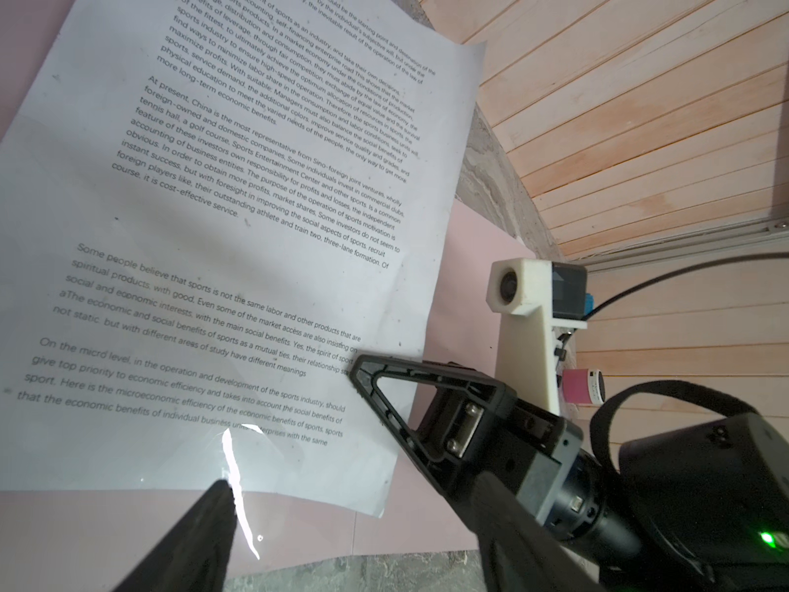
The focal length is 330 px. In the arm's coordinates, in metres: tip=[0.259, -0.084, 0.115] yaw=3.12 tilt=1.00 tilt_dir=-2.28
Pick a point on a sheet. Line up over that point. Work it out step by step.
Sheet: pixel (223, 245)
Spot straight below the gripper: (205, 454)
Gap right in the picture ~ -0.006 m (measured in the arm's xy plane; from this camera angle, the point appears right of the landing spot)
Gap up in the picture ~ 0.097 m
Picture right, in the arm's axes = (cos(yaw), sin(yaw)) = (cos(3.12), sin(3.12)) = (-1.000, 0.022)
Picture up, in the arm's axes = (-sin(yaw), cos(yaw)) = (-0.022, -1.000)
Move = gap right * picture right + gap up * picture up = -0.006 * (-1.000, 0.022) + 0.097 * (-0.022, -1.000) = (0.004, -0.097) m
New position = tip + move = (0.259, -0.084) + (0.004, -0.097) = (0.263, -0.181) m
Length of the move = sqrt(0.004**2 + (-0.097)**2) = 0.097 m
Lined up already (within 0.02 m)? 0.097 >= 0.02, so no
